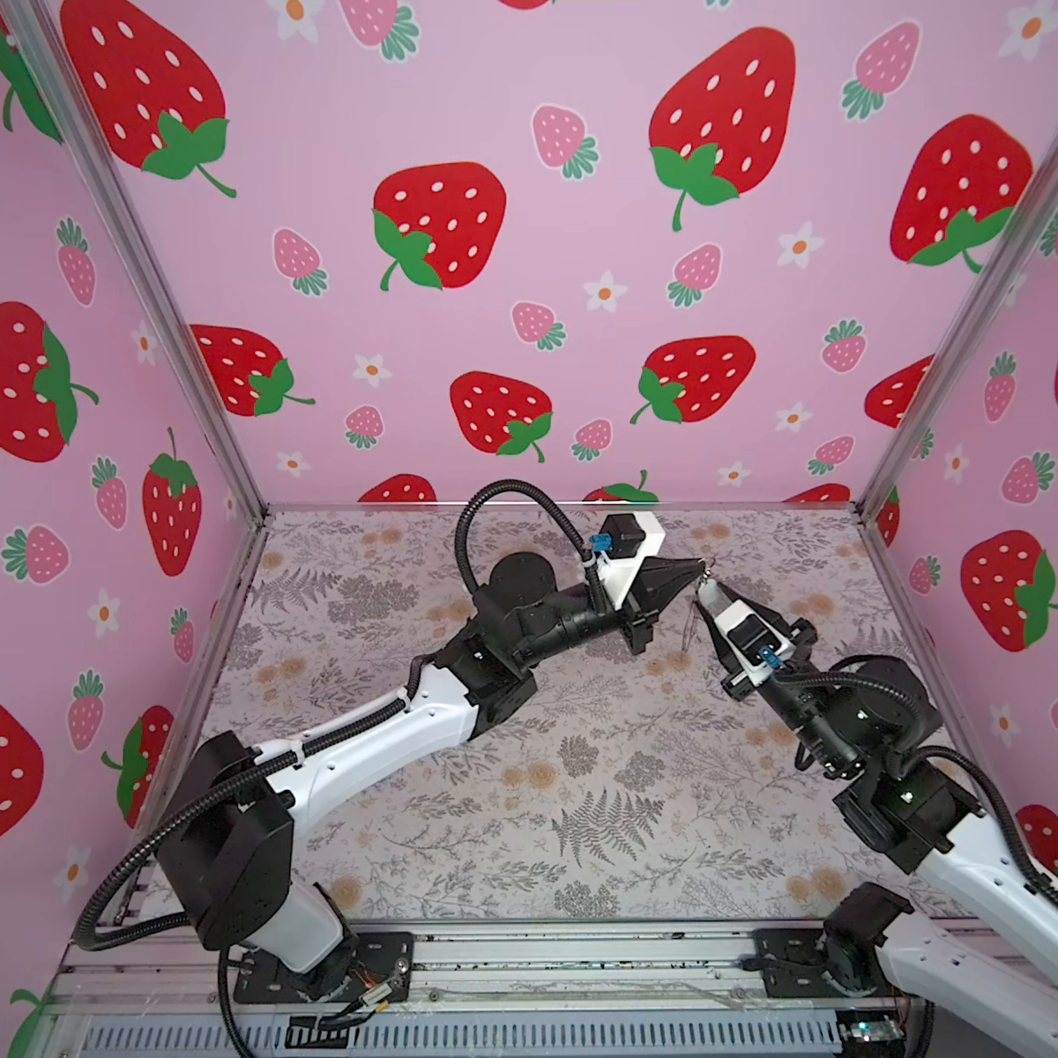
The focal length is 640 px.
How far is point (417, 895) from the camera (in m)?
0.813
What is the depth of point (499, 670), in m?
0.587
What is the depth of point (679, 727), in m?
0.956
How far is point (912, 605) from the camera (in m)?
1.155
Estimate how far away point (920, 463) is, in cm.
112.9
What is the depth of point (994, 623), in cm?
94.9
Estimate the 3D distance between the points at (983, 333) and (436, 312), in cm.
82.2
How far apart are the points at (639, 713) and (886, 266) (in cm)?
74.0
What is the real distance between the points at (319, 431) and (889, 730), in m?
0.983
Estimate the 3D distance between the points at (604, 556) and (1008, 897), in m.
0.395
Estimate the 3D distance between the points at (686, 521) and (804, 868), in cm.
62.4
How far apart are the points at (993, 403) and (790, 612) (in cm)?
42.4
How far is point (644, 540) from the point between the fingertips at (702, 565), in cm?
12.2
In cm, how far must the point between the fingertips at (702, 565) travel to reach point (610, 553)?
13.6
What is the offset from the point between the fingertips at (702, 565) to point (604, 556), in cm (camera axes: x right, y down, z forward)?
-10.8, -0.7, -8.4
